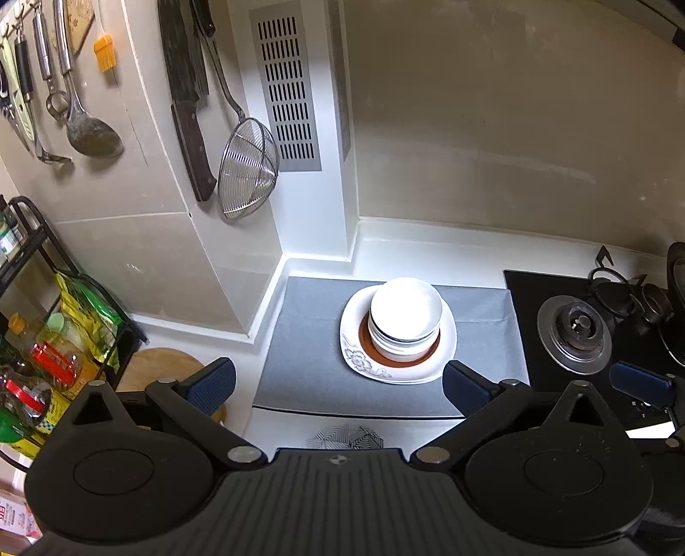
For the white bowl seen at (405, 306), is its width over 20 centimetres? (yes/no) No.
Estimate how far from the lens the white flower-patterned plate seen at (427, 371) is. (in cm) 52.1 centimetres.
